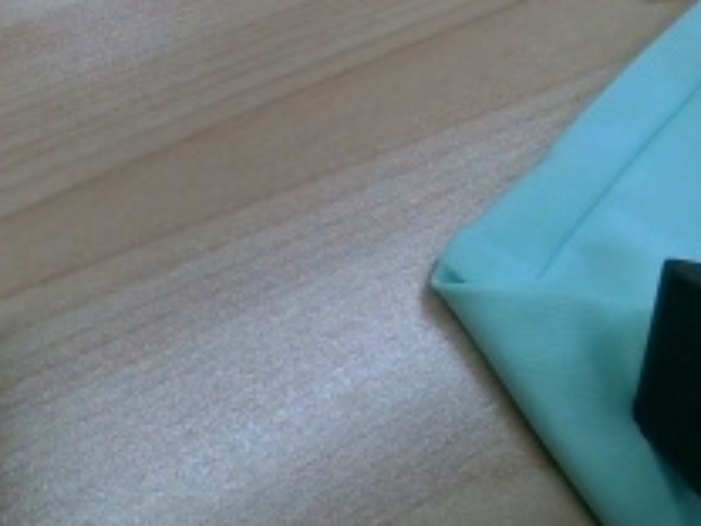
> What's the depth of the shirt at (534, 295) in this frame?
A. 11 centimeters
B. 37 centimeters
C. 20 centimeters
D. 67 centimeters
A
> what is distance of point (480, 278) to the camera
A. 7 centimeters
B. 11 centimeters
B
> what depth is point (355, 133) at
A. 24 centimeters
B. 6 centimeters
C. 12 centimeters
C
